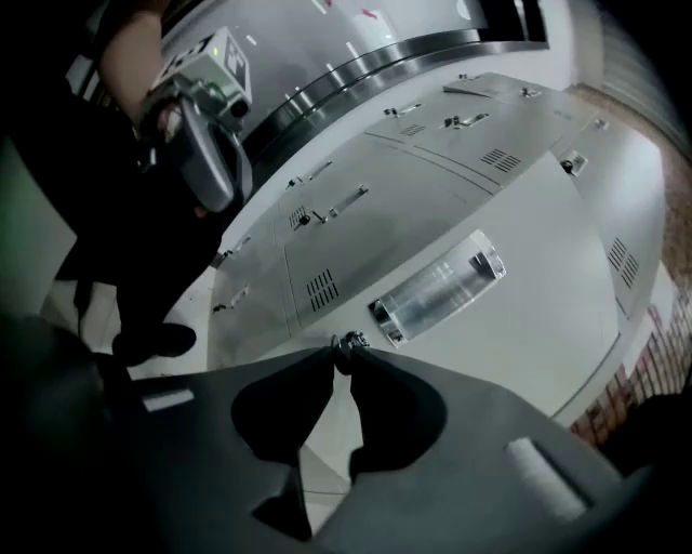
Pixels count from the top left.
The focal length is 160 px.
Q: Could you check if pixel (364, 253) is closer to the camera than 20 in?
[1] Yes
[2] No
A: 1
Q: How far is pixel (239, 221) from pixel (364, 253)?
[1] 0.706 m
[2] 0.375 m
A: 1
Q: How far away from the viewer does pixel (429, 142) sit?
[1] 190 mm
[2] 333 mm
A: 2
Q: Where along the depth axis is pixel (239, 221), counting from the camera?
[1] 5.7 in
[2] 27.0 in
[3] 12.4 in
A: 2
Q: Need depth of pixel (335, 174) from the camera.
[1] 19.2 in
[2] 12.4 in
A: 1
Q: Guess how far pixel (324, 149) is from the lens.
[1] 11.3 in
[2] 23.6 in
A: 2
